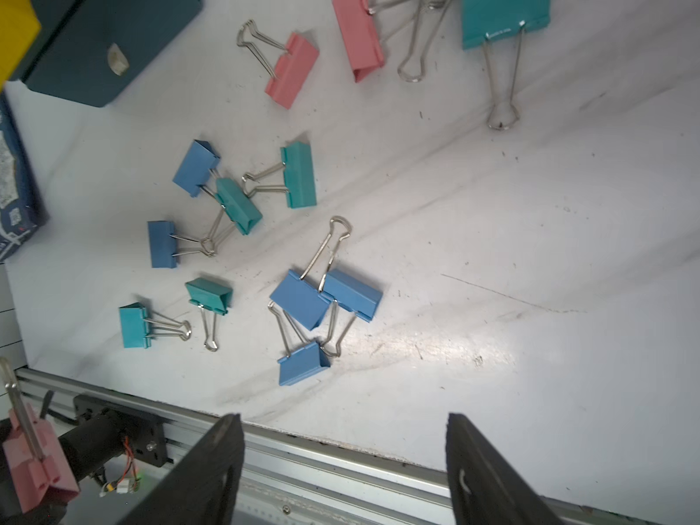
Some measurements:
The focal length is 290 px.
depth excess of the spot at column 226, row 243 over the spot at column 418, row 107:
8.7 centimeters
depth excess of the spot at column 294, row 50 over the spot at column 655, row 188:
5.7 centimeters
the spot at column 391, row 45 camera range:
22.4 centimeters
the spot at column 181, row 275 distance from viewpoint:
34.2 centimeters
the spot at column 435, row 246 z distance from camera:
23.4 centimeters
